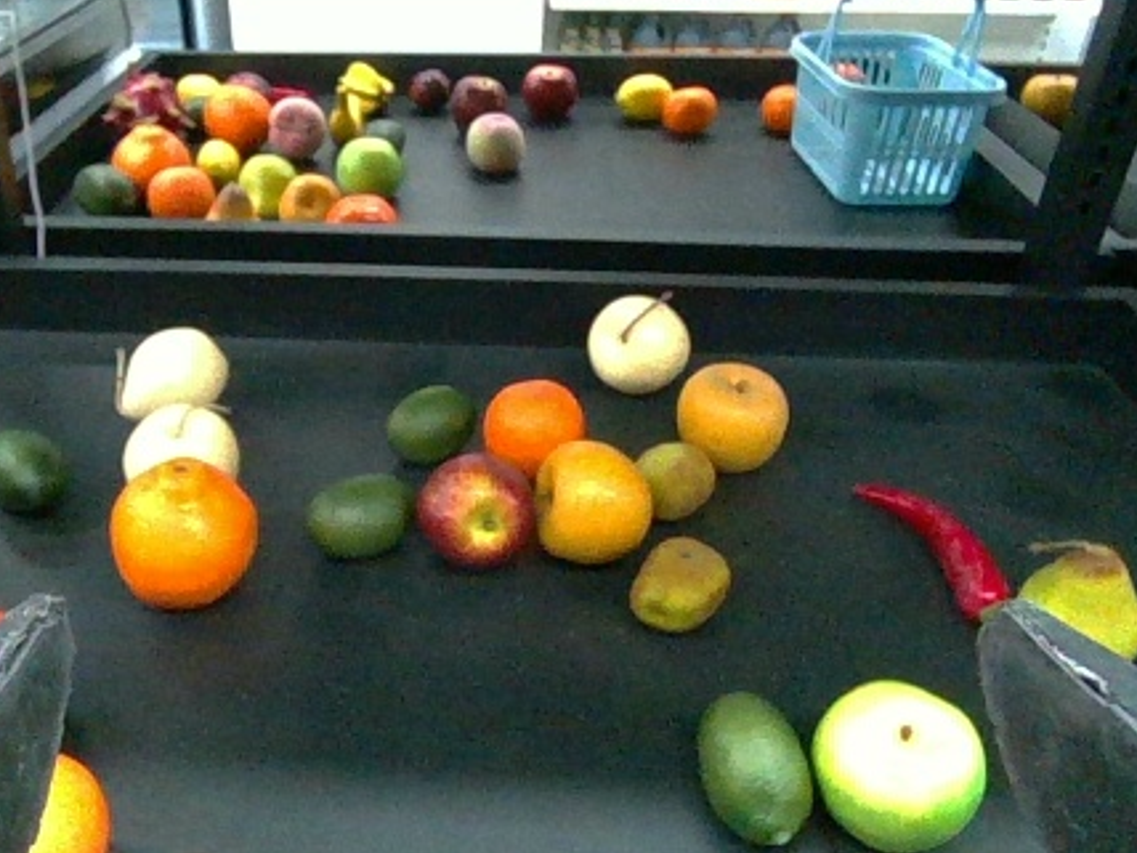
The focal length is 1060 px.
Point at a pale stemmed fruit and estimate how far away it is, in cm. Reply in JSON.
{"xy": [638, 344], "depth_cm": 91.7}
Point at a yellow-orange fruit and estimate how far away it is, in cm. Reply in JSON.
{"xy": [593, 500], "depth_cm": 71.4}
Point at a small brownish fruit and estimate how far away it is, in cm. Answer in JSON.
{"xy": [678, 583], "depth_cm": 68.3}
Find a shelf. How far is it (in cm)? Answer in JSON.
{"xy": [458, 811], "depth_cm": 58.1}
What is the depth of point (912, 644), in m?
0.683
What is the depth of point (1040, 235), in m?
0.986
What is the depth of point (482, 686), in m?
0.656
